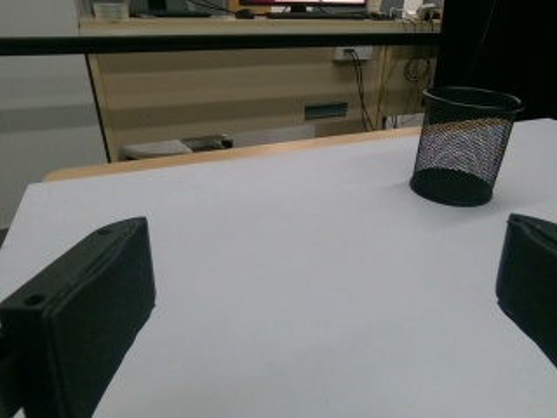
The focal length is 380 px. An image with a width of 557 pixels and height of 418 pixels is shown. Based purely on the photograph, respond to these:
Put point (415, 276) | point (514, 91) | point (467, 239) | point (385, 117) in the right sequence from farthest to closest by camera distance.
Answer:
point (385, 117) > point (514, 91) > point (467, 239) > point (415, 276)

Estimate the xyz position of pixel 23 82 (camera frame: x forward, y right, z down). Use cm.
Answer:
(119.1, -79.9, -39.6)

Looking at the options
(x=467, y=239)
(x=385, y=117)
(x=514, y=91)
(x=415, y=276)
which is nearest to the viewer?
(x=415, y=276)

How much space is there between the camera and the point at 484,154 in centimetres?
34.0

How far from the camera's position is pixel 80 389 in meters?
0.065

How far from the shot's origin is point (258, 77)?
148.9 cm

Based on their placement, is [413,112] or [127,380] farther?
[413,112]

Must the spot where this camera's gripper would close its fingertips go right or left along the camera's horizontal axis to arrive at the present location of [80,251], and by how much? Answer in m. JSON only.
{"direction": "left", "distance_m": 0.051}

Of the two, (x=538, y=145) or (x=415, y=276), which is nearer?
(x=415, y=276)

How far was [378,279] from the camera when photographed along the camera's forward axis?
266mm

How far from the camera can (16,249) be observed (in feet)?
0.968

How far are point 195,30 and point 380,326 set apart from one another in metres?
1.297

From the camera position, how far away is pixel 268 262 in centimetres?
28.4

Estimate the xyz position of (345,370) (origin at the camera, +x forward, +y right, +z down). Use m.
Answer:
(0.198, 0.036, 0.085)

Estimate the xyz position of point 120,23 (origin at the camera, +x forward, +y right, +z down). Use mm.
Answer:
(1223, -508, -599)

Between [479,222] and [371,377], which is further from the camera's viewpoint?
[479,222]

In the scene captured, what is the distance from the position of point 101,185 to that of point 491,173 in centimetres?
39.2

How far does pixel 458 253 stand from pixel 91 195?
343 millimetres

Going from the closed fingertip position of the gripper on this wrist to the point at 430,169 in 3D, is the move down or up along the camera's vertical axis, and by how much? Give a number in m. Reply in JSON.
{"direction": "up", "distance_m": 0.046}

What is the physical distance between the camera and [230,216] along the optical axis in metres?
0.346

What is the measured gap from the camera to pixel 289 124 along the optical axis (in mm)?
1651

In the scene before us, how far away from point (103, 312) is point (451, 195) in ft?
1.166

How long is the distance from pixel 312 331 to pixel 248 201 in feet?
0.580

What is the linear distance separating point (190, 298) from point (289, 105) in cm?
144.5

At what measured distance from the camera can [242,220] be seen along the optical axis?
340 mm

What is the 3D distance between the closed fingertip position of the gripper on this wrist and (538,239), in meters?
0.055

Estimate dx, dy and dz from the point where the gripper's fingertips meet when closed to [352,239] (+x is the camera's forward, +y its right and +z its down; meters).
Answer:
(0.198, 0.049, 0.018)
